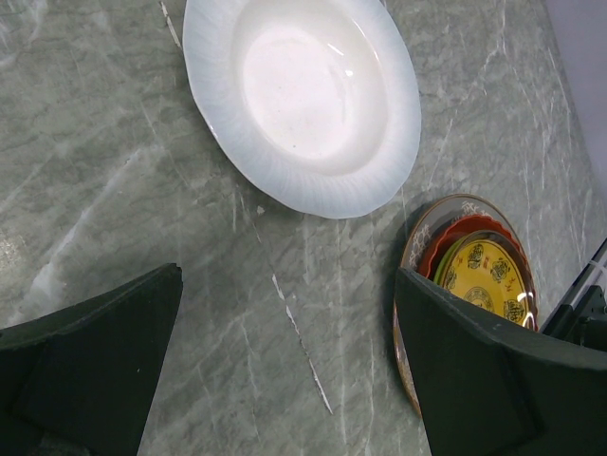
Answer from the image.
> How far does the spot at pixel (463, 254) lie from the point of view of this shot? Roughly is fine.
12 inches
> How far back from the lens is the spot at pixel (64, 172)? Roughly is fine.
7 inches
> How much distance separates the camera from the spot at pixel (364, 109)? Roughly is fine.
11 inches
> Say how much deeper the spot at pixel (296, 325) sits than the spot at pixel (123, 100). Roughly is fine.
2 inches
> From this vantage point, how far off is the spot at pixel (103, 152)? Roughly is fine.
8 inches
> From the viewpoint of this shot, is the spot at pixel (363, 414) under 23 inches away?
yes
